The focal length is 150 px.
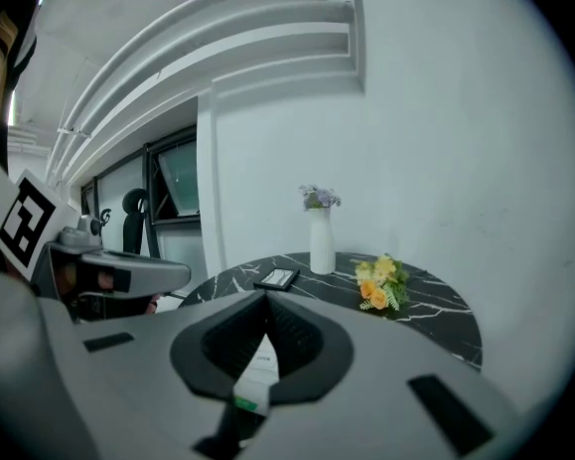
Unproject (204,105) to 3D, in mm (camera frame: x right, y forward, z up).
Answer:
(-515, 679, 794)

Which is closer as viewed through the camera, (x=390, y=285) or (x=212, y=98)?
(x=390, y=285)

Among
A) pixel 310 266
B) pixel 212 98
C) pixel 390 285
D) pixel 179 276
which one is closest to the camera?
pixel 179 276

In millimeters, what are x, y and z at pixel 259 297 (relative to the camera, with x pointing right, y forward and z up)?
(-19, 101, -49)

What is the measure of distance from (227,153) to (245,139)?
0.134 meters

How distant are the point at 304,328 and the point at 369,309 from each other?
339 mm

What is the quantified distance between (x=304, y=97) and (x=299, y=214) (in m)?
0.683

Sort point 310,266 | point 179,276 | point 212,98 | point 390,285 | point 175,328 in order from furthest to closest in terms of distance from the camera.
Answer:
point 212,98 → point 310,266 → point 390,285 → point 179,276 → point 175,328

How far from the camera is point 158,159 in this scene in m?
1.132

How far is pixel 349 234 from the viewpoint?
2.574 ft

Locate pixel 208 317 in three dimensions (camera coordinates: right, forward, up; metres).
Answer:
(-0.039, 0.064, -0.045)

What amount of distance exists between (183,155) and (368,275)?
169.3cm

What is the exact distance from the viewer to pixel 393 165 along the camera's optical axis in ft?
1.942

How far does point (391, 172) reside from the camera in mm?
621

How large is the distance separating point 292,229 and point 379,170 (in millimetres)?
575

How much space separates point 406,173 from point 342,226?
393 millimetres

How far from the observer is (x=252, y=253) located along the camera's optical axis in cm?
84.6

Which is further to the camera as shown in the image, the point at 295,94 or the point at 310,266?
the point at 295,94

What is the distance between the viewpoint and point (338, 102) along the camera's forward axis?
2.206 ft

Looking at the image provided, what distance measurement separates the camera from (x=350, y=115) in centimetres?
68.0

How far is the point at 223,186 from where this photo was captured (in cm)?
80.0

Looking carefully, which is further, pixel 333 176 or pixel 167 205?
pixel 167 205

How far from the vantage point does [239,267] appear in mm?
638
